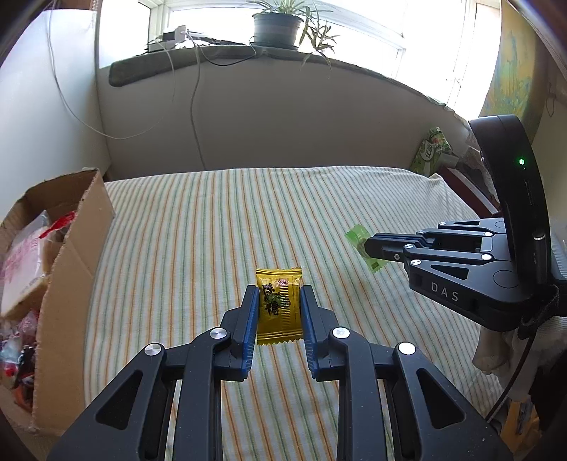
### What's the z-distance of pixel (322, 85) from the camera in inches? Reply in plain English.
Roughly 20.2 inches.

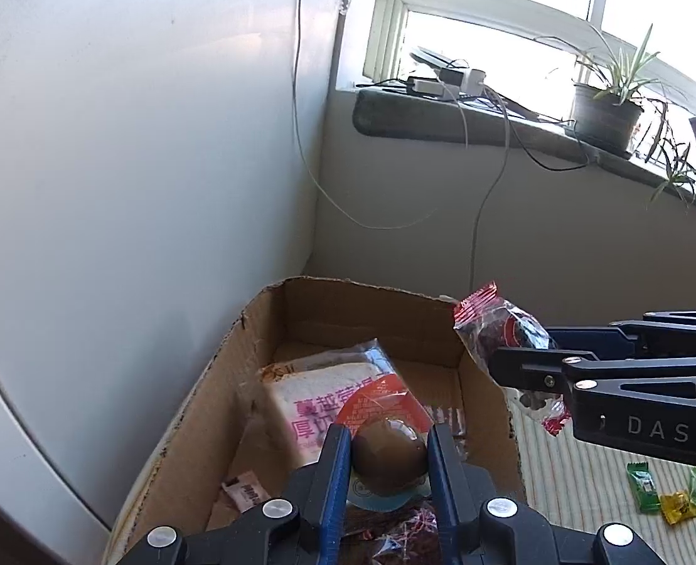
### What's the z-distance of pixel (399, 183) from the camera in inches? Reply in plain English.
Roughly 25.7 inches.

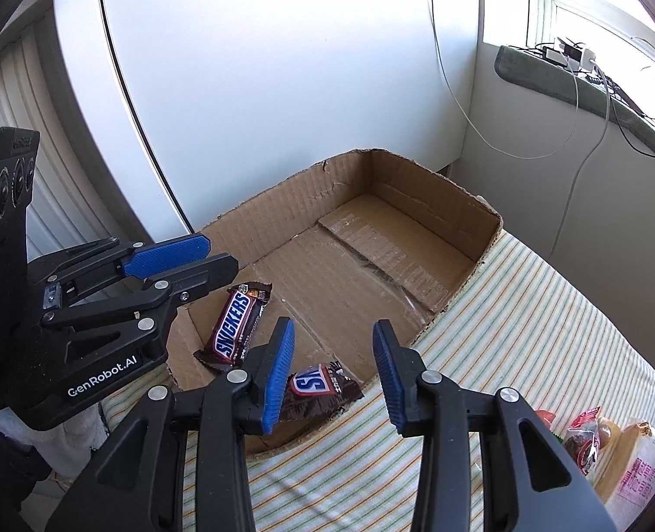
### What's the z-distance of pixel (377, 249) from the camera in inches? Reply in plain English.
Roughly 9.8 inches.

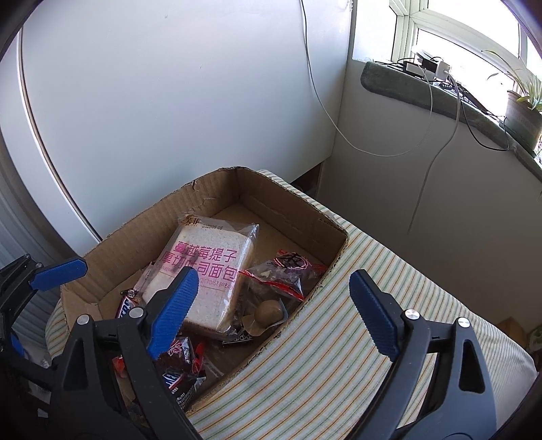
### What's the z-distance of pixel (263, 254) from the camera in inches? Reply in plain English.
Roughly 9.0 inches.

